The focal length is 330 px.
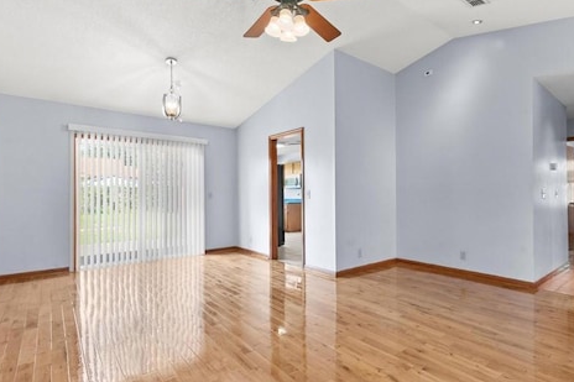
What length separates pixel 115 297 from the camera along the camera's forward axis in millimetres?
4079

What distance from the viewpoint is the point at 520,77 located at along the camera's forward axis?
3921 millimetres

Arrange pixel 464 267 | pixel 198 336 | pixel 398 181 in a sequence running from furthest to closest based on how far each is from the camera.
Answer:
1. pixel 398 181
2. pixel 464 267
3. pixel 198 336

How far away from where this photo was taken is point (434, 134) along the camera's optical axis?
483cm

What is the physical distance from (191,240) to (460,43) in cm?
563

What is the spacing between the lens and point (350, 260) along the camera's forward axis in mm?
4723

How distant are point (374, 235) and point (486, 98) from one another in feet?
8.25

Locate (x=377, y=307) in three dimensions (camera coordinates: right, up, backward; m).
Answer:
(0.97, -1.23, -3.39)

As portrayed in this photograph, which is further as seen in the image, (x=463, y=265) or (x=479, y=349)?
(x=463, y=265)

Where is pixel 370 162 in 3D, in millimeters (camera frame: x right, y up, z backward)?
(1320, 440, -5043)

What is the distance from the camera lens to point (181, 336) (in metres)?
2.90

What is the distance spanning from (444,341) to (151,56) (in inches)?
179

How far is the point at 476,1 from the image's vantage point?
3410mm

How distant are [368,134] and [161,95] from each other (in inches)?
130

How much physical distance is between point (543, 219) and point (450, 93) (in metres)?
2.14

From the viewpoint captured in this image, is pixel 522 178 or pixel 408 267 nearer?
pixel 522 178

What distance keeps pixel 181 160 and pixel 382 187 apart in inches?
148

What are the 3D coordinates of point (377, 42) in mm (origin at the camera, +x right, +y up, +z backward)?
(1266, 2036, -4443)

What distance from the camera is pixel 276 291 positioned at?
4091mm

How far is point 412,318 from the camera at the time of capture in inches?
120

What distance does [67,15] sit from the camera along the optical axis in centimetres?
355

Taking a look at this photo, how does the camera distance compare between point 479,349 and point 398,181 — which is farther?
point 398,181

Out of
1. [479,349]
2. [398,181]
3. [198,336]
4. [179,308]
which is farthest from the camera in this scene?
[398,181]
